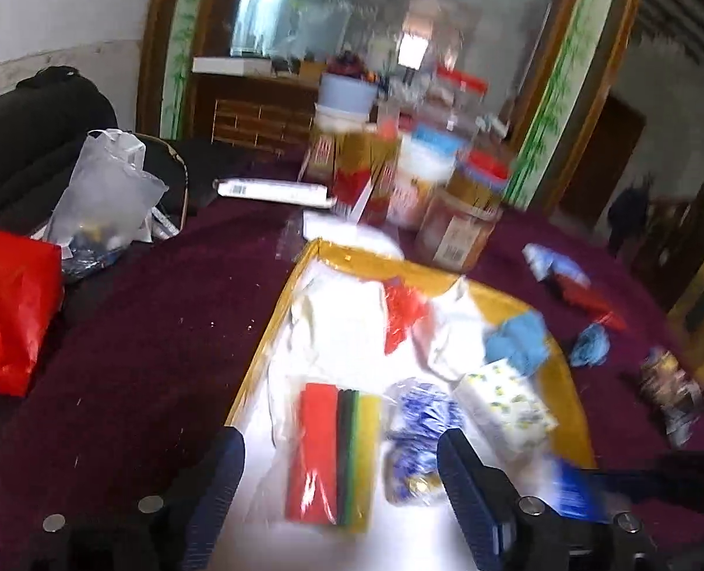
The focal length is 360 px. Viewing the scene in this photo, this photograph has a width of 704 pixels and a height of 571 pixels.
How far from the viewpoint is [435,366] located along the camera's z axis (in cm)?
24.8

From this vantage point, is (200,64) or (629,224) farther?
(629,224)

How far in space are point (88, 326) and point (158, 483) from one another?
0.430 feet

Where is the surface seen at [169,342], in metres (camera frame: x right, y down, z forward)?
(-0.122, 0.035, 0.215)

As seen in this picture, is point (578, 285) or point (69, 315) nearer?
point (578, 285)

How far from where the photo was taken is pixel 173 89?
1.24 meters

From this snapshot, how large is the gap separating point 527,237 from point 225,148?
106.9cm

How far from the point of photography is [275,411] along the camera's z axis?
0.625 ft

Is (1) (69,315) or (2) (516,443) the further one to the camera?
(1) (69,315)

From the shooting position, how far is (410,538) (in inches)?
6.01

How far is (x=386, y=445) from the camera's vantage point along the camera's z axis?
19.7 centimetres

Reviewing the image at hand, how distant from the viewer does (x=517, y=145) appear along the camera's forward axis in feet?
3.81

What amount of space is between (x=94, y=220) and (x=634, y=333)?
3.618 feet

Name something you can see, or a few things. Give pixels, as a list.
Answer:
- yellow-rimmed white tray (265,362)
- clear plastic bag (108,199)

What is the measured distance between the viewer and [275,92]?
1129 mm

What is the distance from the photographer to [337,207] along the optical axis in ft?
1.40

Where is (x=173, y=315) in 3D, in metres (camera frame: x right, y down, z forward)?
(-0.128, 0.018, 0.234)

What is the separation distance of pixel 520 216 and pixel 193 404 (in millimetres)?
725
